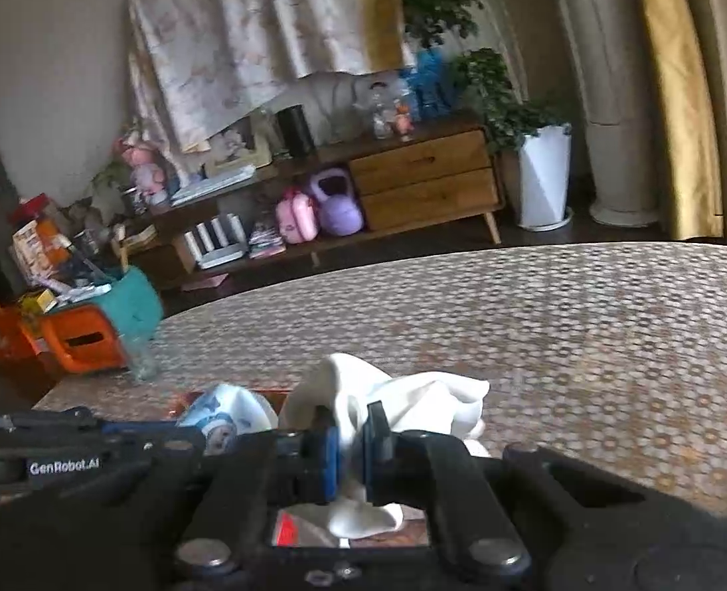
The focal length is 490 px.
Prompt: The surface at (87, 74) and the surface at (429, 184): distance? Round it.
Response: 1.7 m.

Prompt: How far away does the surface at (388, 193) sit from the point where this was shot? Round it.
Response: 1.8 m.

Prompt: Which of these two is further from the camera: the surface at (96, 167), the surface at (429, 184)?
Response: The surface at (96, 167).

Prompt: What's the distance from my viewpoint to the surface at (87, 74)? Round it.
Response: 1.9 m.

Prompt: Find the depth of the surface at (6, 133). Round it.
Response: 2.1 m.

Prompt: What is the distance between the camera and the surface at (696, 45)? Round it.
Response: 1.1 m.

